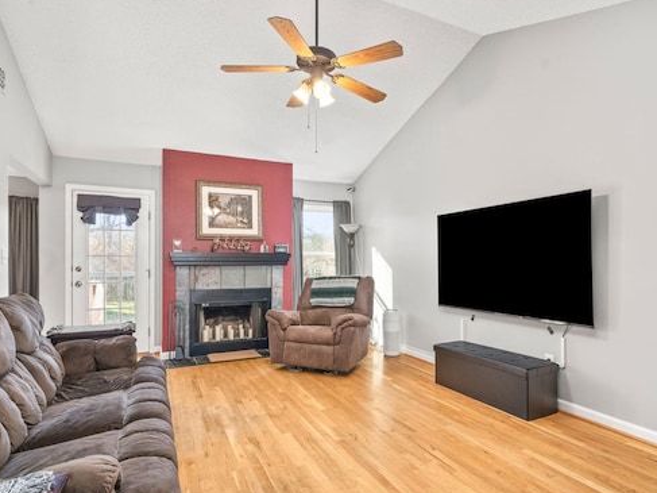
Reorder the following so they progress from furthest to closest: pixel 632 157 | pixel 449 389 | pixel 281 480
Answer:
pixel 449 389
pixel 632 157
pixel 281 480

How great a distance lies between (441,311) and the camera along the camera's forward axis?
4.55m

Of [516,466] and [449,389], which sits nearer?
[516,466]

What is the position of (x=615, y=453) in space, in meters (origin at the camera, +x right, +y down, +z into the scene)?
(1.86, 1.33, 2.44)

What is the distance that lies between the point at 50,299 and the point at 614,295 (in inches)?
238

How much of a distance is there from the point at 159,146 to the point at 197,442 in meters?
3.73

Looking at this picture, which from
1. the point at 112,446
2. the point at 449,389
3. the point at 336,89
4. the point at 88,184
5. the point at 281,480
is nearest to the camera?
the point at 112,446

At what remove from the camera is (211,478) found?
2.33 m

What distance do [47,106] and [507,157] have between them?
467cm

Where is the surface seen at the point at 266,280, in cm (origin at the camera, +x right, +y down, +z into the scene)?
(-85, 48, 572)

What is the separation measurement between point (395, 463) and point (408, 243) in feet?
10.4

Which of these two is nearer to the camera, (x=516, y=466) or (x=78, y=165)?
(x=516, y=466)

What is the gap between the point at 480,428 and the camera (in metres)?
2.86

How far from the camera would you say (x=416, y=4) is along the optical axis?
3.19 metres

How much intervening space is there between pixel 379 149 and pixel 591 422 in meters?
4.16

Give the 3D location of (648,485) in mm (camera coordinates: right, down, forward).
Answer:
(1768, 1319, 2073)

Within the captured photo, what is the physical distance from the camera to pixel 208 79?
417cm

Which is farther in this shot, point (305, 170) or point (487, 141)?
point (305, 170)

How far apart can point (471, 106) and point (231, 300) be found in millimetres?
3806

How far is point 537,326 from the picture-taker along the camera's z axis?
3373 millimetres

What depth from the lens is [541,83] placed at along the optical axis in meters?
3.37

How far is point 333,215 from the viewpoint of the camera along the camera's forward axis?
21.9 ft

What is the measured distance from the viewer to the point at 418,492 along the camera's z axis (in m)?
2.11
